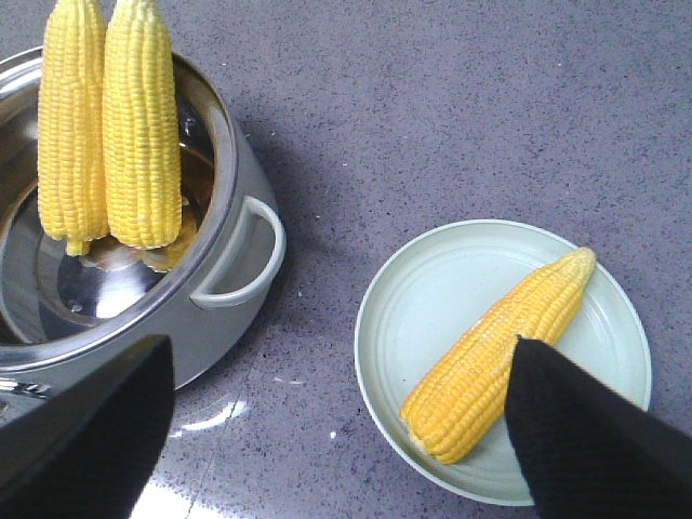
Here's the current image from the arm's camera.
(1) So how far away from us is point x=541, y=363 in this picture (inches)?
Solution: It's roughly 4.1 in from the lens.
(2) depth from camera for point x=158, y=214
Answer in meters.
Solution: Its depth is about 0.366 m.
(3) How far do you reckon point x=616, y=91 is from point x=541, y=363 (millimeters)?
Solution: 463 mm or so.
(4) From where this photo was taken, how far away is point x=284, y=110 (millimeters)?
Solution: The depth is 515 mm.
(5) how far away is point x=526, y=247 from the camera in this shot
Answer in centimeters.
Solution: Roughly 41.0 cm from the viewpoint.
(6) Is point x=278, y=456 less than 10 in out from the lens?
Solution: No
